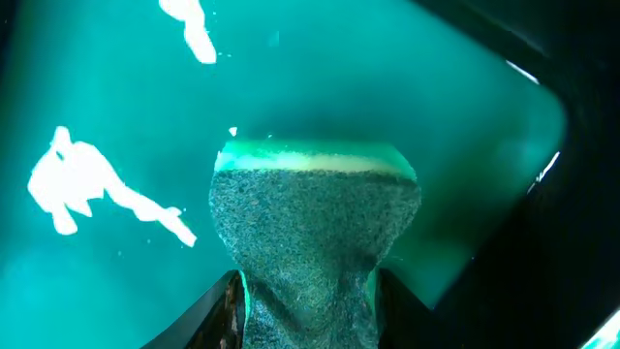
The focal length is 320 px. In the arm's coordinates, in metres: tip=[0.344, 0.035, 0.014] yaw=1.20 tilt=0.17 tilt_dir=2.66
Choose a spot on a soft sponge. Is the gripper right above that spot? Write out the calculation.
Soft sponge: pixel (316, 223)
Spot straight below the gripper: (308, 286)
Error right in the picture ≈ 0.001 m
Error up in the picture ≈ 0.024 m
Picture right, in the arm's axes = (cos(yaw), sin(yaw)) = (cos(1.20), sin(1.20)) = (0.362, 0.932)
Picture up, in the arm's axes = (-sin(yaw), cos(yaw)) = (-0.932, 0.362)
Move = error right × picture right + error up × picture up = 0.001 × (0.362, 0.932) + 0.024 × (-0.932, 0.362) = (-0.022, 0.010) m
Target = tip + move = (0.344, 0.035) + (-0.022, 0.010) = (0.322, 0.045) m
Distance to move = √((-0.022)² + 0.010²) = 0.024 m
Lined up (within 0.02 m)? 0.024 ≥ 0.02, so no
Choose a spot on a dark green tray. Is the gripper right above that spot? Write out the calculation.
Dark green tray: pixel (407, 79)
Spot straight below the gripper: (308, 286)
Error right in the picture ≈ 0.031 m
Error up in the picture ≈ 0.060 m
Picture right, in the arm's axes = (cos(yaw), sin(yaw)) = (cos(1.20), sin(1.20)) = (0.362, 0.932)
Picture up, in the arm's axes = (-sin(yaw), cos(yaw)) = (-0.932, 0.362)
Move = error right × picture right + error up × picture up = 0.031 × (0.362, 0.932) + 0.060 × (-0.932, 0.362) = (-0.045, 0.051) m
Target = tip + move = (0.344, 0.035) + (-0.045, 0.051) = (0.299, 0.086) m
Distance to move = √((-0.045)² + 0.051²) = 0.068 m
Lined up (within 0.02 m)? 0.068 ≥ 0.02, so no
